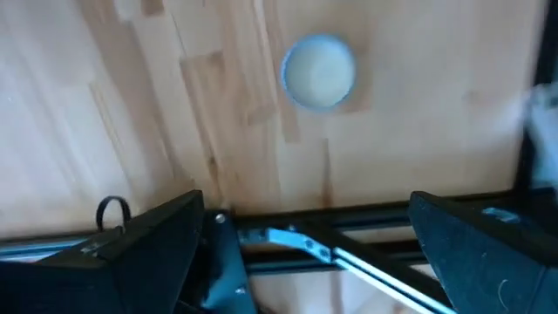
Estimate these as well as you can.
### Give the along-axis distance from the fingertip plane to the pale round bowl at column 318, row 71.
around 0.151 metres

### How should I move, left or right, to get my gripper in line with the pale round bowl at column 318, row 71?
right

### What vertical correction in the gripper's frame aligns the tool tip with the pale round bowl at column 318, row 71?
up: 0.043 metres

